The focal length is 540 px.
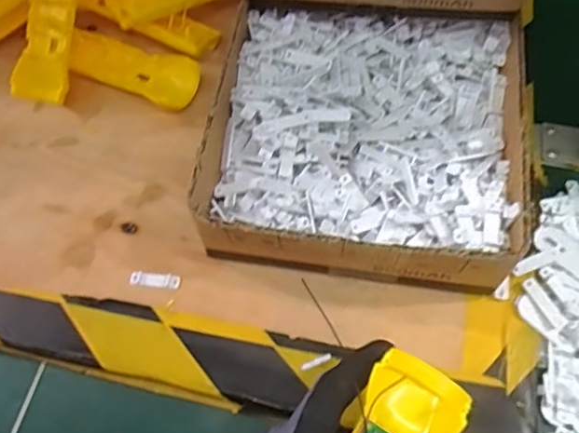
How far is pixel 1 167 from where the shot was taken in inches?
17.41

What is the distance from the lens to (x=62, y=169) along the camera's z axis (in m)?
0.446

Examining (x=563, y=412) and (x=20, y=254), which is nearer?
(x=563, y=412)

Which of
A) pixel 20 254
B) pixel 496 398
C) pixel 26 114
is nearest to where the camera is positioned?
pixel 496 398

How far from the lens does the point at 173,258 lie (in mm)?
409

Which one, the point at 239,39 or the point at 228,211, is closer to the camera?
the point at 228,211

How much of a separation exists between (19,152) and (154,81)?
5.09 inches

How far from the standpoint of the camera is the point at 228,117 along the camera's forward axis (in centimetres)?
40.4

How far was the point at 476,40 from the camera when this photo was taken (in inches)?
16.50

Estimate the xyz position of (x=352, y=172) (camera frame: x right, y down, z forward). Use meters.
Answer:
(0.048, -0.034, 0.403)

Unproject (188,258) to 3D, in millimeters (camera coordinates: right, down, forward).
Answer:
(-77, 31, 411)

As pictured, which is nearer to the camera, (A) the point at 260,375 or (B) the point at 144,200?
(A) the point at 260,375

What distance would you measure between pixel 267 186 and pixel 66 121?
0.682 feet

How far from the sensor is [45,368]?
38.5 cm

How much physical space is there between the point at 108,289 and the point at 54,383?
0.234 feet

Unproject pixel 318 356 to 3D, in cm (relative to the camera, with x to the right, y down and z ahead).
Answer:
(1.9, 9.4, 37.7)

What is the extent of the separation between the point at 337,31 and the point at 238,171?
0.146m

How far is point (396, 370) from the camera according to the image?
0.995 ft

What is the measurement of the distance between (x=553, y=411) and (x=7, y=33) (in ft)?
1.799

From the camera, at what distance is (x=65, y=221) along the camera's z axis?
427 millimetres

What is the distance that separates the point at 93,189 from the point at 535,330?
1.152 ft

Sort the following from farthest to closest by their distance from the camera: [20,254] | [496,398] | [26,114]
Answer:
1. [26,114]
2. [20,254]
3. [496,398]

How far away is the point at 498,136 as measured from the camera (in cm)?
38.6
